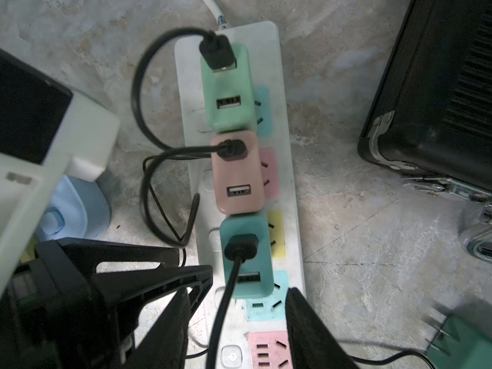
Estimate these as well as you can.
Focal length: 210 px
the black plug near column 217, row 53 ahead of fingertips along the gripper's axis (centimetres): 4.2
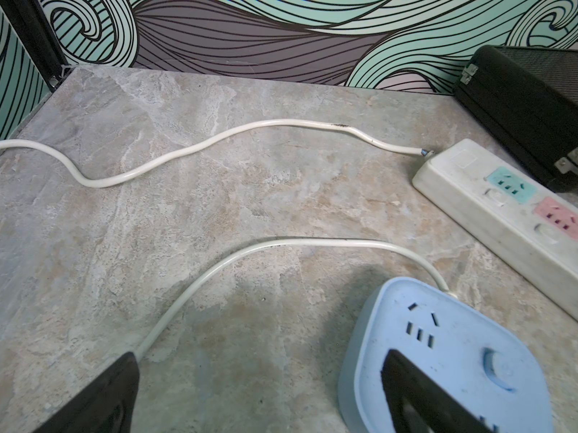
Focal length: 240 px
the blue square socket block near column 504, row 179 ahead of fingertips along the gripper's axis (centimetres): 15.8
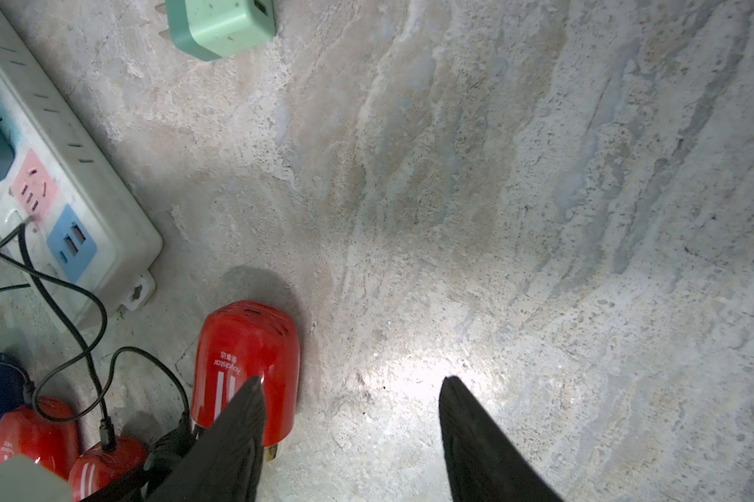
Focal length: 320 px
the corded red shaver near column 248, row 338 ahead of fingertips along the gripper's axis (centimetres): 5.0
